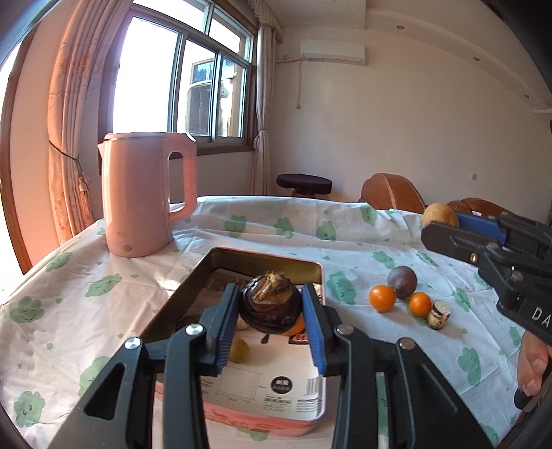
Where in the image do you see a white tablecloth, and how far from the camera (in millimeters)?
(283, 221), 438 millimeters

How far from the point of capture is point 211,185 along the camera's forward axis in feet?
5.585

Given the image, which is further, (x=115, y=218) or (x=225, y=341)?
(x=115, y=218)

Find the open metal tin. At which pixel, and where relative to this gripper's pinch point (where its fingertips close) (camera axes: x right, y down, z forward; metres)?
[262,257], offset (-0.009, -0.007, 0.142)

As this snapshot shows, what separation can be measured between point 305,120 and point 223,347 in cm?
265.0

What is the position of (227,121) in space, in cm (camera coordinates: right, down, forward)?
(-42.0, -114.1, 185.4)

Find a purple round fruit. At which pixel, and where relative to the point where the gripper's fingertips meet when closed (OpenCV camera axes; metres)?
(402, 276), offset (0.187, 0.022, 0.121)

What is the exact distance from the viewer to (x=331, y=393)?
14.2 centimetres

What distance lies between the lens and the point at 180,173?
1322 millimetres

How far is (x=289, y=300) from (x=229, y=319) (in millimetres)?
34

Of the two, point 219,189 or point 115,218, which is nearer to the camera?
point 115,218

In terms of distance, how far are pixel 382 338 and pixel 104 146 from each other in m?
0.483

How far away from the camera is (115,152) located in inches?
9.73

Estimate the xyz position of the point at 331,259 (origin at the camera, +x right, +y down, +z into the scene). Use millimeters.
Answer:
(108, 41, 356)

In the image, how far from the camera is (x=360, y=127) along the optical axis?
81.66 inches

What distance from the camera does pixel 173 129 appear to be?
1201 millimetres

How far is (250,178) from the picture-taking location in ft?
7.773

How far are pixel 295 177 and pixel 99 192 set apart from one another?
1908 mm

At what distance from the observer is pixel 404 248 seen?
1.362 feet

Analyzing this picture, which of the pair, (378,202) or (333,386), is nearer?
(333,386)
